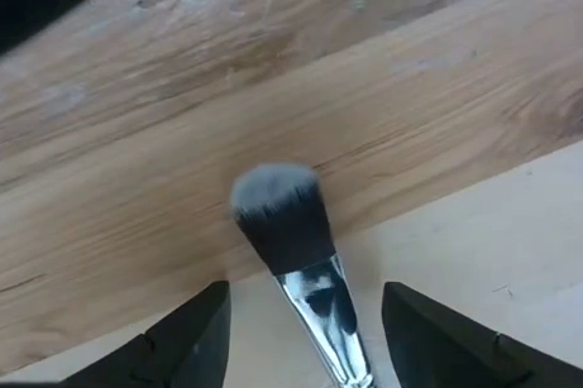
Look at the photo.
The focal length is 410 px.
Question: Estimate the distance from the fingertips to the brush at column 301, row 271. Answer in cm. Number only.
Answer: 1.1

